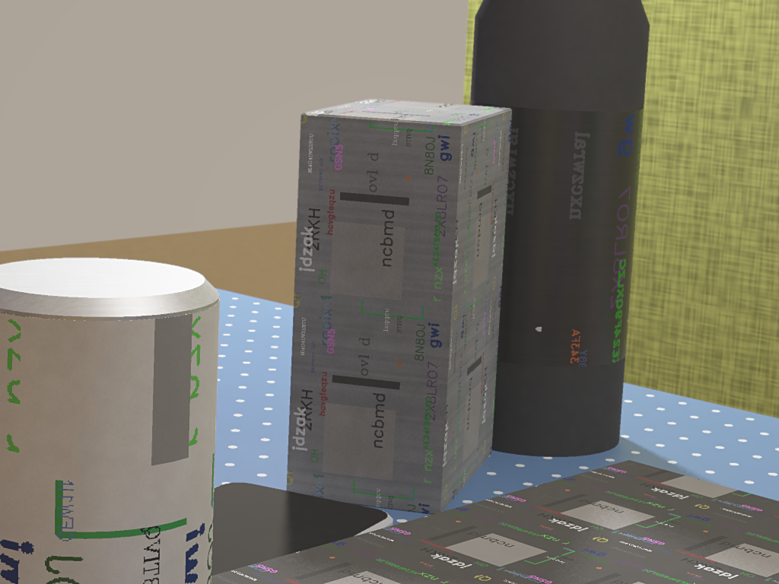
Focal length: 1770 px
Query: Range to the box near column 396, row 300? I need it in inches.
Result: 26.2 inches.
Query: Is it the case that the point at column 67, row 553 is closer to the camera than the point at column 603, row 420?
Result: yes
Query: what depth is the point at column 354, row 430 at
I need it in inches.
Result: It's about 26.7 inches away.
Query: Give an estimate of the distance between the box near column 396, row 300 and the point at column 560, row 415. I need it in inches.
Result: Best guess: 5.1 inches.
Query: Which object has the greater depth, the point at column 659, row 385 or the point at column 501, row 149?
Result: It would be the point at column 659, row 385.
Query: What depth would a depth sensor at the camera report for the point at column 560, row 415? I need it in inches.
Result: I'd say 30.0 inches.
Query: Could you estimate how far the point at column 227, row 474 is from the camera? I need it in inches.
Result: 28.2 inches or so.
